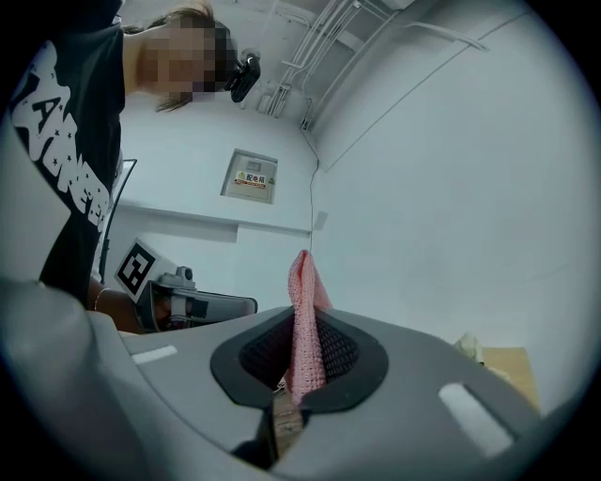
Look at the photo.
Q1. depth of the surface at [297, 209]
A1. around 132.4 cm

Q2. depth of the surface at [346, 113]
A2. around 116.0 cm

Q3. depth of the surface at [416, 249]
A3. around 56.7 cm

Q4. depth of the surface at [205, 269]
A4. around 100.1 cm

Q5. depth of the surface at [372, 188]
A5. around 86.2 cm

